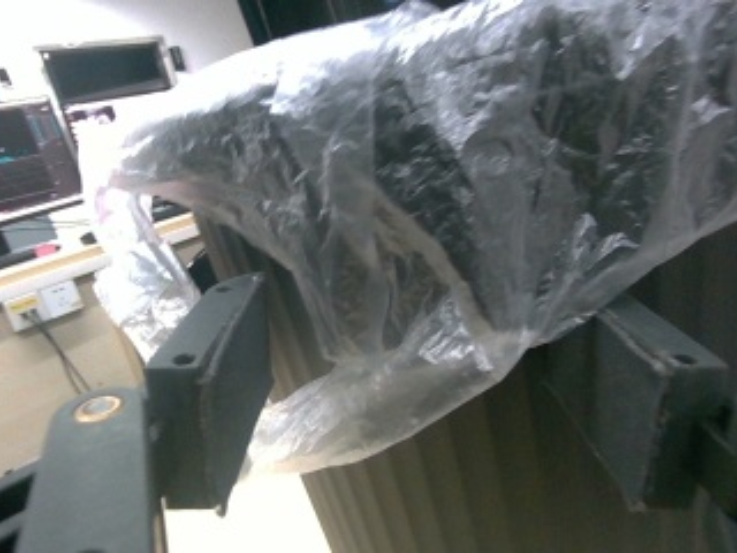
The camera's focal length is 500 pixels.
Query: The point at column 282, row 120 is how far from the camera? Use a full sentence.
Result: From the lens, the point at column 282, row 120 is about 8.4 centimetres away.
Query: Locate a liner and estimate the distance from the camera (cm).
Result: column 424, row 231, 8.3 centimetres
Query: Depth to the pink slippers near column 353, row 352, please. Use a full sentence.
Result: I can't tell, because I don't see any pink slippers.
